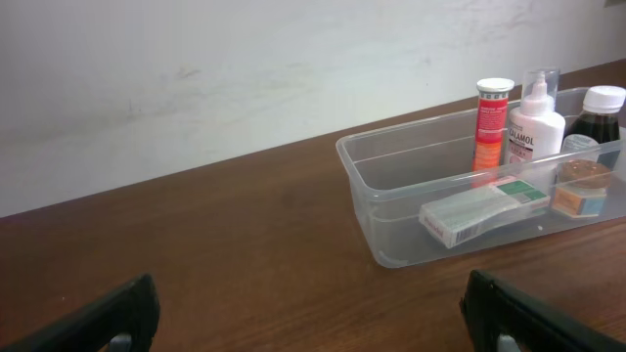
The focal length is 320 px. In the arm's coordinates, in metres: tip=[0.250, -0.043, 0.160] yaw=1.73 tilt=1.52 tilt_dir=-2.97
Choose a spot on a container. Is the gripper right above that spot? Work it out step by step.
Container: at (407, 160)
Where the gripper would land: below the image
Gap right in the image ≈ 0.099 m
Gap up in the image ≈ 0.290 m
Image right, in the arm's axes = (cos(yaw), sin(yaw)) = (cos(1.73), sin(1.73)) = (-0.159, 0.987)
Image up, in the arm's axes = (-sin(yaw), cos(yaw)) = (-0.987, -0.159)
Move = gap right × image right + gap up × image up = 0.099 × (-0.159, 0.987) + 0.290 × (-0.987, -0.159) = (-0.302, 0.052) m
Goal = tip + move = (0.250, -0.043) + (-0.302, 0.052) = (-0.052, 0.009) m
Length of the move = √((-0.302)² + 0.052²) = 0.306 m
Lined up (within 0.02 m)? 0.306 ≥ 0.02, so no
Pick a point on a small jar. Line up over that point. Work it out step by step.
Small jar: at (583, 184)
Where the gripper would land: below the image
Gap right in the image ≈ 0.241 m
Gap up in the image ≈ 0.191 m
Image right, in the arm's axes = (cos(yaw), sin(yaw)) = (cos(1.73), sin(1.73)) = (-0.159, 0.987)
Image up, in the arm's axes = (-sin(yaw), cos(yaw)) = (-0.987, -0.159)
Move = gap right × image right + gap up × image up = 0.241 × (-0.159, 0.987) + 0.191 × (-0.987, -0.159) = (-0.227, 0.207) m
Goal = tip + move = (0.250, -0.043) + (-0.227, 0.207) = (0.023, 0.164) m
Length of the move = √((-0.227)² + 0.207²) = 0.307 m
Lined up already (within 0.02 m)? 0.307 ≥ 0.02, so no
